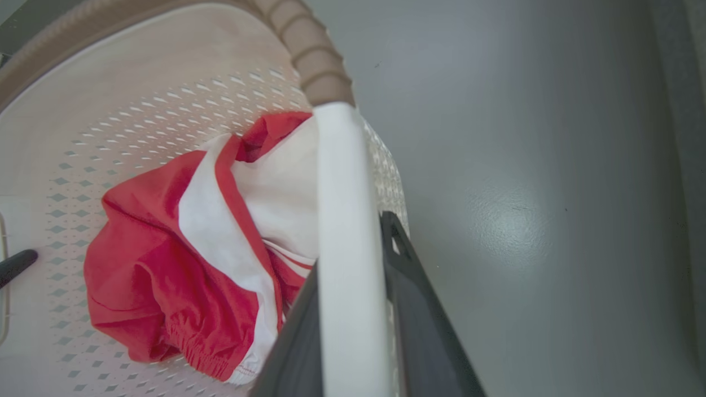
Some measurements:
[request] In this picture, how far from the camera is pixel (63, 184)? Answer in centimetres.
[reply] 18.3 cm.
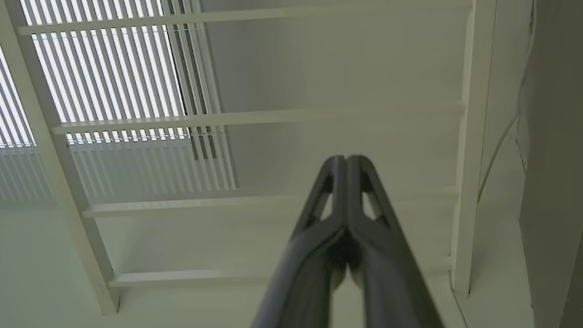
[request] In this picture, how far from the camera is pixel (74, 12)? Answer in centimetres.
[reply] 87.0 cm.
